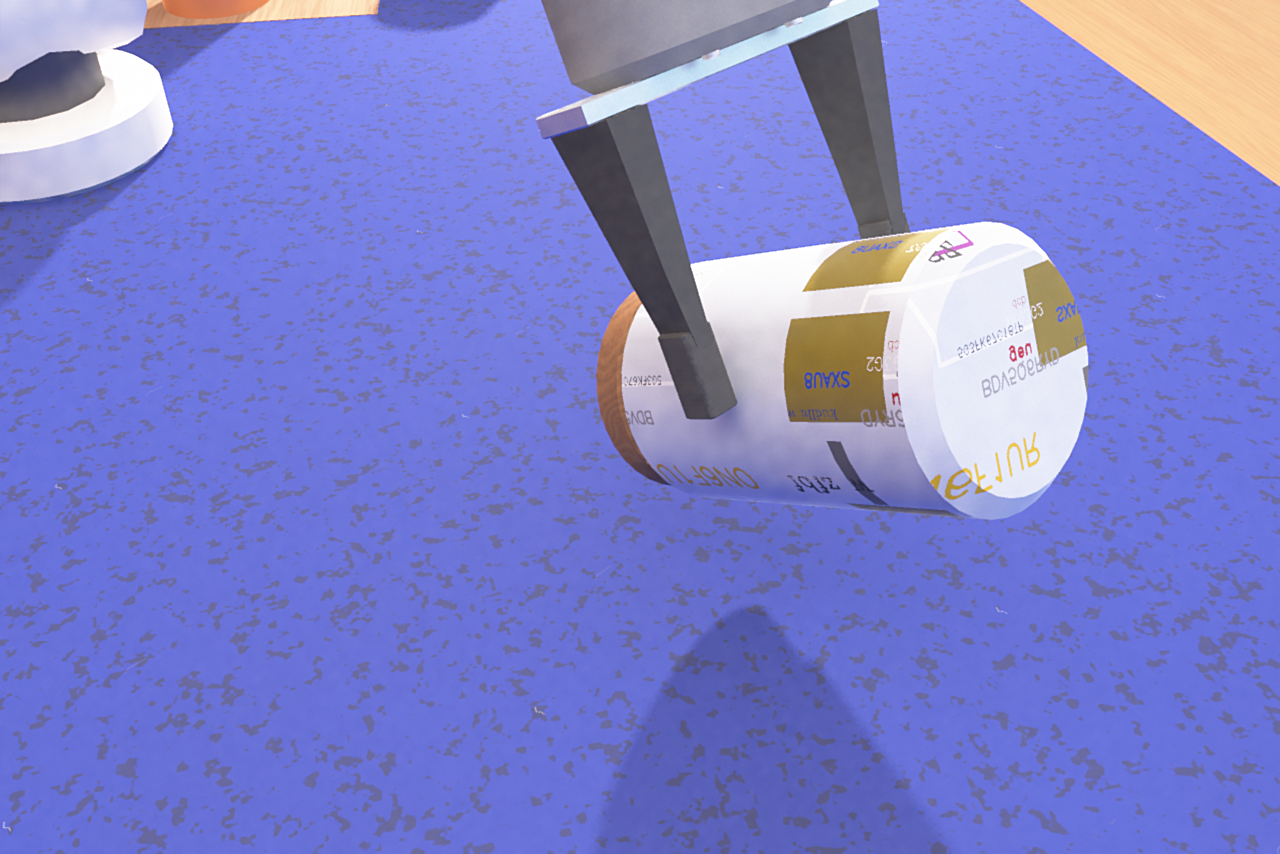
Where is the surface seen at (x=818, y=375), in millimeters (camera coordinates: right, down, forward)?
(47, -14, 341)

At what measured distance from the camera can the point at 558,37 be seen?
0.341 meters

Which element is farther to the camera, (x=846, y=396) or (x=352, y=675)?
(x=352, y=675)

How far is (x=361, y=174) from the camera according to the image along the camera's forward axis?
0.700 metres

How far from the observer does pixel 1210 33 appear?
249.6 centimetres

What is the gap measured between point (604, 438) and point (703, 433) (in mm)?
135

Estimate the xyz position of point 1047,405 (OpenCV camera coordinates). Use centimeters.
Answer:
(11.0, -0.6, 34.8)

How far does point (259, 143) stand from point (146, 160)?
62 millimetres

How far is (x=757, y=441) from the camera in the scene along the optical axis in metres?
0.366

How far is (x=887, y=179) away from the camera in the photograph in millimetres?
399

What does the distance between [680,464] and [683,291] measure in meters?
0.072

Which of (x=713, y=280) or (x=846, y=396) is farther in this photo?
(x=713, y=280)

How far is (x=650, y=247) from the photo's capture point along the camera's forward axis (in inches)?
13.49

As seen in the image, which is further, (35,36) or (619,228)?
(35,36)

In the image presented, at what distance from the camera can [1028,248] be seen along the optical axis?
0.342m

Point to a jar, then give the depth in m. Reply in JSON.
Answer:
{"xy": [866, 377], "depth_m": 0.327}

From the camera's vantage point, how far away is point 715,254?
624 mm

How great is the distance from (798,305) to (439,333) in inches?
10.24
